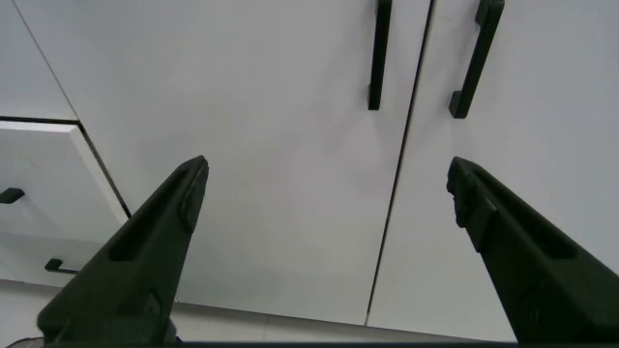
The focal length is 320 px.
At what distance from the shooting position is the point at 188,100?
36.0cm

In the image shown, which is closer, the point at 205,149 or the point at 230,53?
the point at 230,53

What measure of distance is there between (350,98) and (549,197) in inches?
11.93

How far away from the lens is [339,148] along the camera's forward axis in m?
0.389

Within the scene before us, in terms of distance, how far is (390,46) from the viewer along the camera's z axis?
307mm

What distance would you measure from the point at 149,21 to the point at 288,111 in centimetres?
16.3

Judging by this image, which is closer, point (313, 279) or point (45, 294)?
point (313, 279)

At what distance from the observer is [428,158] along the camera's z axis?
38.9cm

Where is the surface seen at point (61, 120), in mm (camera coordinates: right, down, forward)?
(-320, -72, 410)

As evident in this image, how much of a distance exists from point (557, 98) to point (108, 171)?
0.560 metres

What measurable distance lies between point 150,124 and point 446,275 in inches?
20.26

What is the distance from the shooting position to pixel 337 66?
322 millimetres

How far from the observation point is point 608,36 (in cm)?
28.1

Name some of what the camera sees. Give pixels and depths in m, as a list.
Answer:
- cabinet doors (290,145): 0.391 m

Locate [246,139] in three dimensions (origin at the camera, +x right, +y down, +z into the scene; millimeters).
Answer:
(-75, -44, 391)

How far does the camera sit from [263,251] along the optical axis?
0.540m

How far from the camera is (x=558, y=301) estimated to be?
0.070m

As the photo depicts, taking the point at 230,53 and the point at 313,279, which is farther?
the point at 313,279
